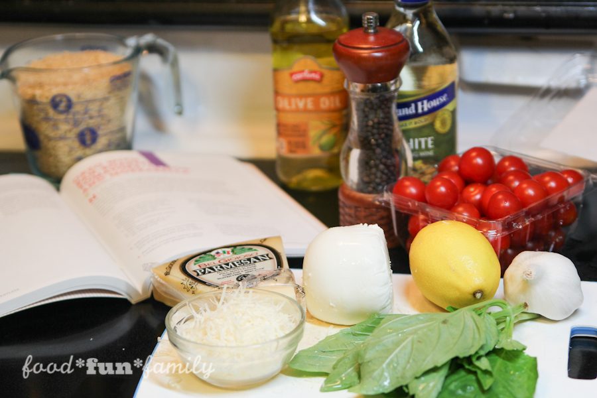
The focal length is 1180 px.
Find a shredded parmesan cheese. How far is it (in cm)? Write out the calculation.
Pixel: (237, 320)
Edge pixels: (178, 325), (296, 316)
Span in pixels = √((296 − 178)² + (325 − 316)²) = 118 px
True span ≈ 7.9 cm
Depth = focal length × true span ÷ span in pixels = 1180 × 7.9 ÷ 118 = 79.0 cm
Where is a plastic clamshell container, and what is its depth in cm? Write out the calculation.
Pixel: (507, 226)
Edge pixels: (392, 220), (579, 210)
Span in pixels = √((579 − 392)² + (220 − 210)²) = 187 px
True span ≈ 14.2 cm
Depth = focal length × true span ÷ span in pixels = 1180 × 14.2 ÷ 187 = 89.6 cm
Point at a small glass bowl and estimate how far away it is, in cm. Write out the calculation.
Pixel: (235, 356)
Edge pixels: (170, 341), (297, 344)
Span in pixels = √((297 − 170)² + (344 − 341)²) = 127 px
True span ≈ 8.2 cm
Depth = focal length × true span ÷ span in pixels = 1180 × 8.2 ÷ 127 = 76.2 cm
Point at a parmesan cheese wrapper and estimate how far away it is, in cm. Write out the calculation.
Pixel: (227, 270)
Edge pixels: (152, 280), (286, 264)
Span in pixels = √((286 − 152)² + (280 − 264)²) = 135 px
True span ≈ 10.1 cm
Depth = focal length × true span ÷ span in pixels = 1180 × 10.1 ÷ 135 = 88.3 cm
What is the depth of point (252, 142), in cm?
121.1
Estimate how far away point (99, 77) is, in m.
1.08
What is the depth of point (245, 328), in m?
0.77
